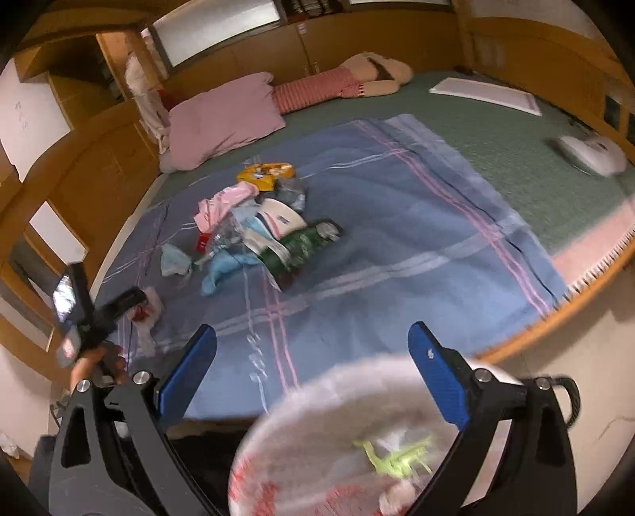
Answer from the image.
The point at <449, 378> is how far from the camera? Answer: ~6.8cm
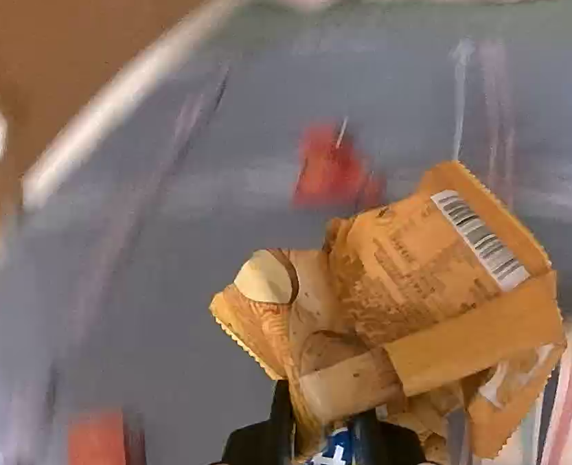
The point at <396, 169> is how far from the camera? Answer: ~33.0cm
